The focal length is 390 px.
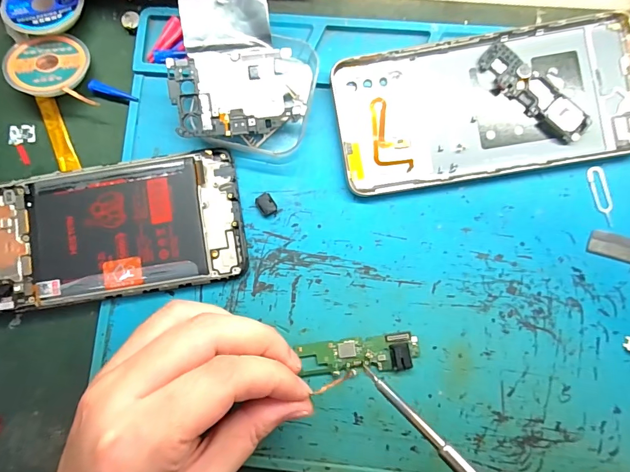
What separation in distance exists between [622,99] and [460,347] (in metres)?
0.160

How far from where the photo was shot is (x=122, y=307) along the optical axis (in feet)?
0.669

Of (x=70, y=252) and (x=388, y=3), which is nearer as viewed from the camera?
(x=70, y=252)

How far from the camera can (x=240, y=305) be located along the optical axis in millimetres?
207

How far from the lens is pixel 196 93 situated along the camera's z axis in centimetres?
19.7

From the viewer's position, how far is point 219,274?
0.203 metres

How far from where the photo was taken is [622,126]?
0.737ft

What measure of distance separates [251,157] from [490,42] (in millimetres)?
145

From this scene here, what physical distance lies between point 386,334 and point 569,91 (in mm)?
165

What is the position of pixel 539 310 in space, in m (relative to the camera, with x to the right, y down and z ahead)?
(0.117, 0.039, 0.216)

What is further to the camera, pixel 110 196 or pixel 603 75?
pixel 603 75

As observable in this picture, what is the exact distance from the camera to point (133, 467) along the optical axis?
0.127 meters

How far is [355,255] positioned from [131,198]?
12.6 cm

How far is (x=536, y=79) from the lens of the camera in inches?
8.69

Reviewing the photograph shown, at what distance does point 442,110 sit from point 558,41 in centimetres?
7.1

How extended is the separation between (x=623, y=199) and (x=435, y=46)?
130mm

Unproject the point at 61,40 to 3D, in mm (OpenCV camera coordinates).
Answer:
(-146, -113, 209)

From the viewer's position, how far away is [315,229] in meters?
0.215

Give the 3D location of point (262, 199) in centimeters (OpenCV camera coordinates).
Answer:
(-3.0, -2.0, 21.1)

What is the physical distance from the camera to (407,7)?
0.234 meters
